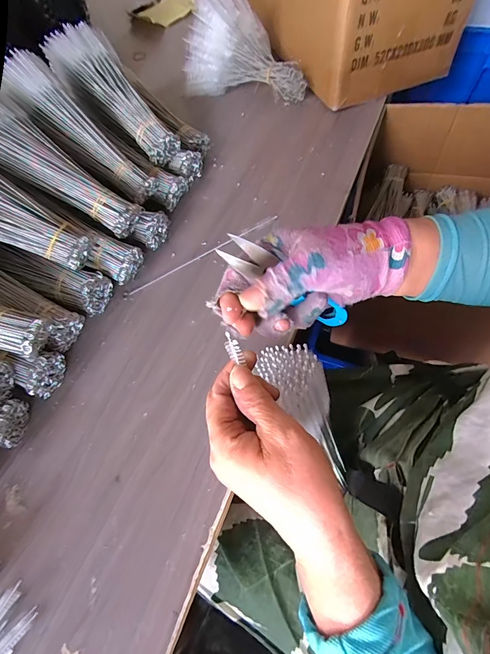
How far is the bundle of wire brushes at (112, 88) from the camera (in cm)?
52.1
